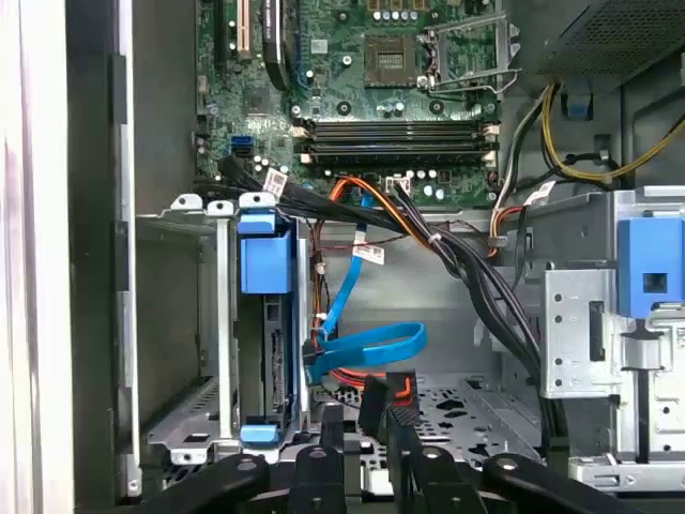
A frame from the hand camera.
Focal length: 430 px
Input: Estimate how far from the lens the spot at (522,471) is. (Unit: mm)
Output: 110 millimetres
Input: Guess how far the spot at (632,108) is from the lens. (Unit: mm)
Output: 340 millimetres
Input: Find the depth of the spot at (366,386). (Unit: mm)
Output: 184 millimetres
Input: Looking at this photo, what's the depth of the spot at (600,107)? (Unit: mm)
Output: 352 millimetres
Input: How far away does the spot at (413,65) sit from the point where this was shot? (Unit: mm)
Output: 340 millimetres
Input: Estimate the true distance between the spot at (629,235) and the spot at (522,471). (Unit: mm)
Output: 132 millimetres
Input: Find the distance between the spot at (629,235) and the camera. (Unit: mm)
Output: 189 millimetres
